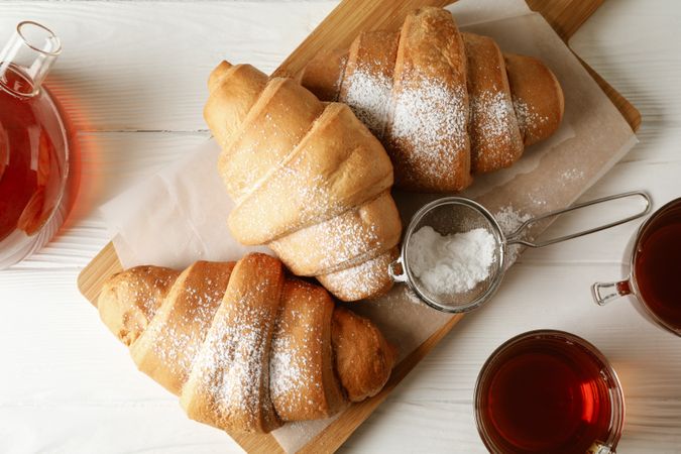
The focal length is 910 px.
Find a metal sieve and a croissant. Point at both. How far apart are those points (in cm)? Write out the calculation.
Metal sieve: pixel (481, 218), depth: about 47.4 cm
Croissant: pixel (245, 342), depth: about 43.9 cm
Gap across the image: about 13.4 cm
Depth gap = 47.4 - 43.9 = 3.5 cm
Total distance = sqrt(gap across the image^2 + depth gap^2) = sqrt(13.4^2 + 3.5^2) = 13.8 cm
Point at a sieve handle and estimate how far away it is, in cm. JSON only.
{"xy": [576, 207], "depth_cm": 47.2}
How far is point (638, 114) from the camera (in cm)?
48.7
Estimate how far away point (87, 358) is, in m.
0.51
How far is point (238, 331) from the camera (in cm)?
44.0
